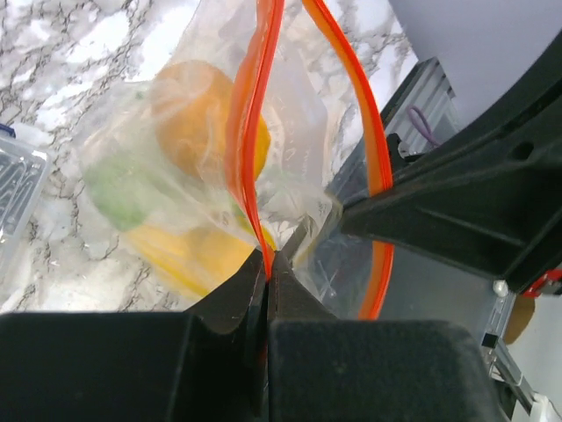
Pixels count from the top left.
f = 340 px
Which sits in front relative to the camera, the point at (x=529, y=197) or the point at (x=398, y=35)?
The point at (x=529, y=197).
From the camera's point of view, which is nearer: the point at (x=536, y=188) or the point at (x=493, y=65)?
The point at (x=536, y=188).
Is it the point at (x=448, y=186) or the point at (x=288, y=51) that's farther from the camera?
The point at (x=288, y=51).
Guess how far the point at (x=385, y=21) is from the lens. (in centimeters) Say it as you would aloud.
Fifty-seven centimetres.
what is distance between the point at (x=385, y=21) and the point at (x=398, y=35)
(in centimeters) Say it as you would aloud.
Four centimetres.
